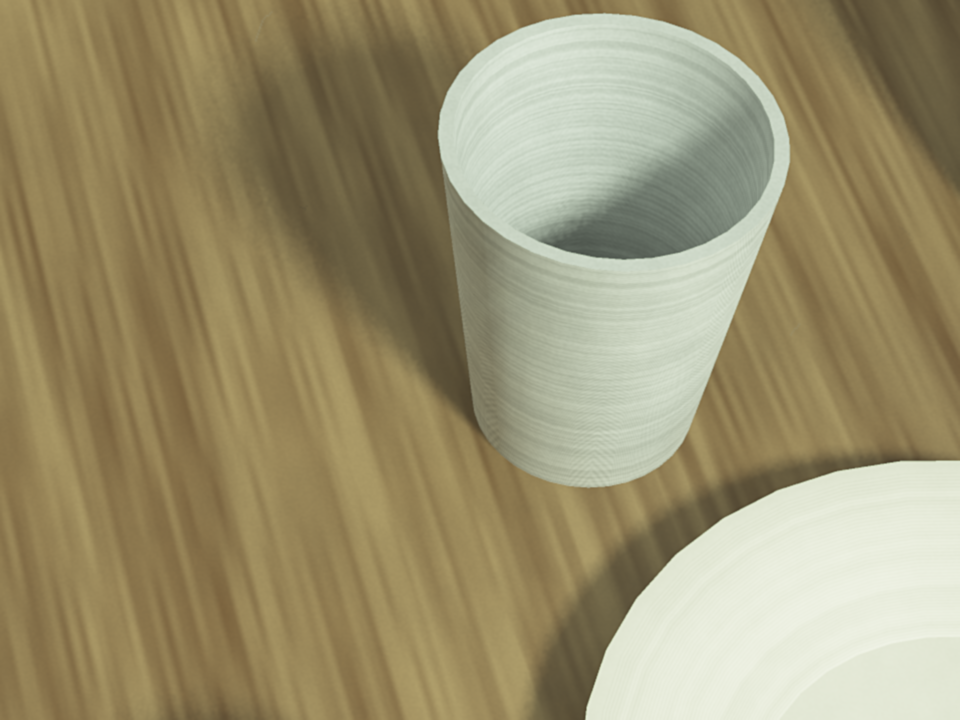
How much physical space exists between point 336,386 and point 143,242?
2.45 inches

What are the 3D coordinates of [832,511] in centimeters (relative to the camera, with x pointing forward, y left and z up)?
(61.3, -7.5, -3.2)

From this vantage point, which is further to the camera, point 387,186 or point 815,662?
point 387,186

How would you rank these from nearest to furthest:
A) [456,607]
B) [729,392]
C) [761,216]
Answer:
[761,216]
[456,607]
[729,392]

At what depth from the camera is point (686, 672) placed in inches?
23.22

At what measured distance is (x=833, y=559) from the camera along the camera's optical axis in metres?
0.610

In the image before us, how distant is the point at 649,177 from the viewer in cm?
63.0

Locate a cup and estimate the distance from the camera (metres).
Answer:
(606, 184), 0.634 metres

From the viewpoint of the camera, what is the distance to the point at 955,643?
23.95 inches

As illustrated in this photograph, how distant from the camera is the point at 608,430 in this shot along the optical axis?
61.4cm

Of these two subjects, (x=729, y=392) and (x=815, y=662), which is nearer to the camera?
(x=815, y=662)

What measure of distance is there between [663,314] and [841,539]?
0.232 feet

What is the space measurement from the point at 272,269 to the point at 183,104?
57mm

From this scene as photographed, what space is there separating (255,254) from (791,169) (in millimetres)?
132

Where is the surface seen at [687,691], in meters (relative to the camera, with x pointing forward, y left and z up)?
(0.588, -0.042, -0.068)

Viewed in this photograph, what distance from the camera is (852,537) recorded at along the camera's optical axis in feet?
2.009

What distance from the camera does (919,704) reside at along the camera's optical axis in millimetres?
598

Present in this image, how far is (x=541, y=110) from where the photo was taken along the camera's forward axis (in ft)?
2.022
